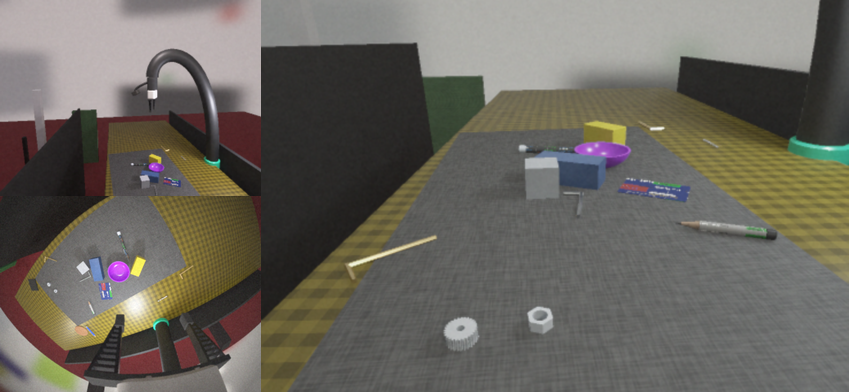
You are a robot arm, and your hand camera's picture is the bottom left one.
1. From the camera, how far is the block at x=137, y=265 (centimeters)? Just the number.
38.9
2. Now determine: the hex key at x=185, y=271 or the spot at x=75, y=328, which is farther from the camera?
spot at x=75, y=328
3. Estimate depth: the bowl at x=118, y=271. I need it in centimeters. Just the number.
44.4
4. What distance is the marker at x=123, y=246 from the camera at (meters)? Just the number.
0.385
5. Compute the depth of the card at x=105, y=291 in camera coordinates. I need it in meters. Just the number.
0.493
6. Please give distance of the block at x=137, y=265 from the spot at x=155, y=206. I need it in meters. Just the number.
0.246
